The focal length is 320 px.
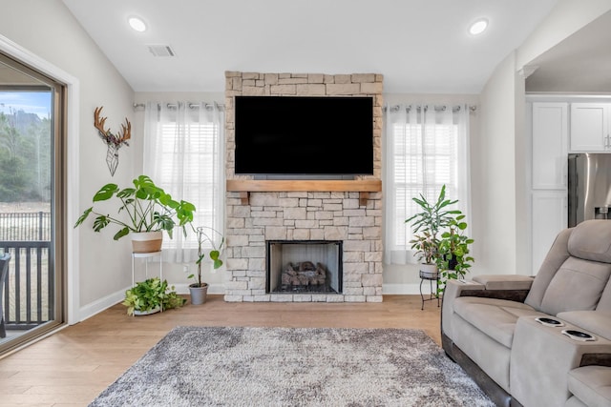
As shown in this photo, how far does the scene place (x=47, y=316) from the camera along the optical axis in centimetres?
285

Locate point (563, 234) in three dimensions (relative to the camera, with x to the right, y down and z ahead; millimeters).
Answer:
(1823, 216, 2266)

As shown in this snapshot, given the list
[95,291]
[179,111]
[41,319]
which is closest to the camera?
[41,319]

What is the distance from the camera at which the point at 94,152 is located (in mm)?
3344

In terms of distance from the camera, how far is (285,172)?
11.8 ft

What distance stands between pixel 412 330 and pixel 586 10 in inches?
117

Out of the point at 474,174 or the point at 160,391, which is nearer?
the point at 160,391

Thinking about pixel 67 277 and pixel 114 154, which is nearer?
pixel 67 277

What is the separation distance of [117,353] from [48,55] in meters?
2.53

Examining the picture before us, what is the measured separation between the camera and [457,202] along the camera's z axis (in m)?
3.97

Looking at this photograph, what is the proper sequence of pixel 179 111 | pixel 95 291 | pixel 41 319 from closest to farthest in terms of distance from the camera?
pixel 41 319, pixel 95 291, pixel 179 111

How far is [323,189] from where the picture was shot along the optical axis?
350 centimetres

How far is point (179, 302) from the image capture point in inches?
138

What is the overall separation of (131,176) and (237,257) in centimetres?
171

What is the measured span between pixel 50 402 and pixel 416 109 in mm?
4244

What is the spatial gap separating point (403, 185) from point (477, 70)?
60.4 inches

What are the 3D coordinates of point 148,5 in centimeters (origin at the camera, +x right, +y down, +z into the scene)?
(-142, -180, 291)

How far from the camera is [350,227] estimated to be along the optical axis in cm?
370

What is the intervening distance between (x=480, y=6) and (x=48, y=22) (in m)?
3.78

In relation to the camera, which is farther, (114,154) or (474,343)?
(114,154)

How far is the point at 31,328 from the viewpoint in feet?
8.79

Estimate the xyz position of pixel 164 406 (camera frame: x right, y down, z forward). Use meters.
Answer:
(-0.76, 1.09, 1.73)

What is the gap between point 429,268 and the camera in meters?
3.46
